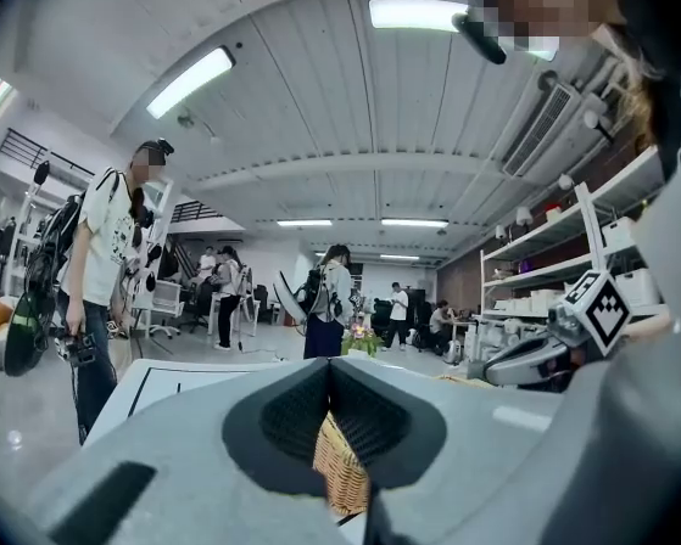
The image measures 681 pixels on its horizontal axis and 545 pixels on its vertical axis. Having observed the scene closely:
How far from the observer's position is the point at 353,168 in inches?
90.27

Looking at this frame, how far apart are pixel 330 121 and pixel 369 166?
760mm

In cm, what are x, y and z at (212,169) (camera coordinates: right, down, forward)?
(-226.9, -185.0, 258.3)

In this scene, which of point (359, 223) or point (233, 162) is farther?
point (359, 223)

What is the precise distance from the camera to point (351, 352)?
24.42 inches

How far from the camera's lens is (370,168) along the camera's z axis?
2269mm

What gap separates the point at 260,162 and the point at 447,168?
2.74 meters

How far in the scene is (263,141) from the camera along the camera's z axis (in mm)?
2061

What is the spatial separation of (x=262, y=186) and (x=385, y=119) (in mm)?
2485

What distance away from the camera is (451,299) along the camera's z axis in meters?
5.00

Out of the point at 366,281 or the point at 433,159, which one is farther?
the point at 366,281

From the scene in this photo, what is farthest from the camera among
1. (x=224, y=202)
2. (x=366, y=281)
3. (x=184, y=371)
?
(x=366, y=281)

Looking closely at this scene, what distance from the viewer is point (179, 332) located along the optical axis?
251.4 cm

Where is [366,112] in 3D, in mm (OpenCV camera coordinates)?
(303, -1731, 1603)

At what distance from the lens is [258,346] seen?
3036mm

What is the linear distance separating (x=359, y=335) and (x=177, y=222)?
7.50m

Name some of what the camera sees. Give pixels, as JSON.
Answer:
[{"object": "box", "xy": [341, 465]}, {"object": "bag", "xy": [45, 273]}]

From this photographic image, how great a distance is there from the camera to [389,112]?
1569 mm
